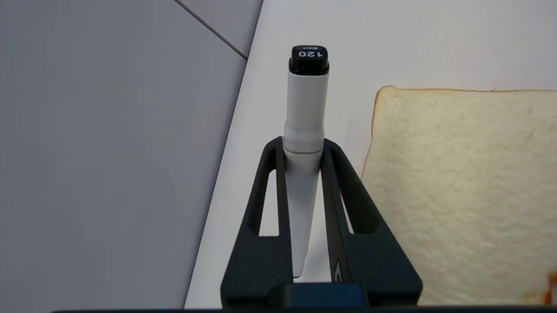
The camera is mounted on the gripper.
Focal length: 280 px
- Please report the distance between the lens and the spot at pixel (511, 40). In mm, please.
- 182 millimetres.
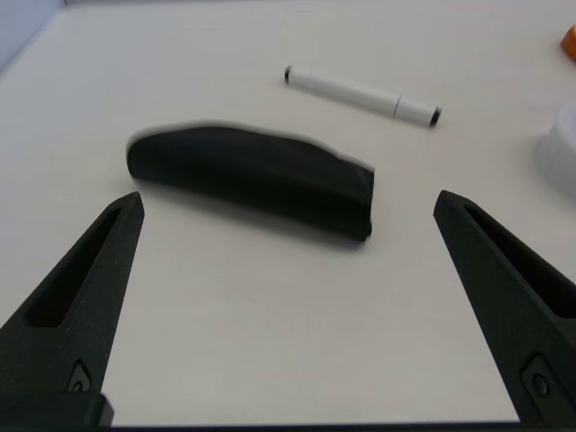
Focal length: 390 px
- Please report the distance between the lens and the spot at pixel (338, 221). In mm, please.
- 251 millimetres.
